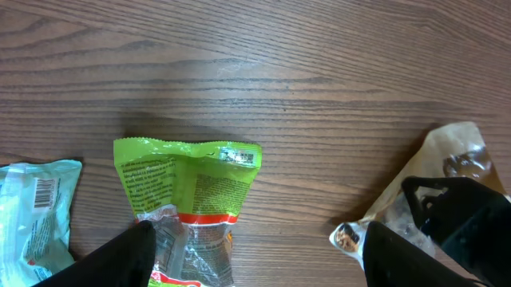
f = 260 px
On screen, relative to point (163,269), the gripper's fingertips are higher.
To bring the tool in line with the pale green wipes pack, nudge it left.
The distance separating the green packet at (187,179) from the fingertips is 16.2 centimetres.
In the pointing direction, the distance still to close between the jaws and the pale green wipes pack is 11.1 centimetres.
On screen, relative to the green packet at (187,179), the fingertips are lower.
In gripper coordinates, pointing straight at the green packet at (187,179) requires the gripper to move down.
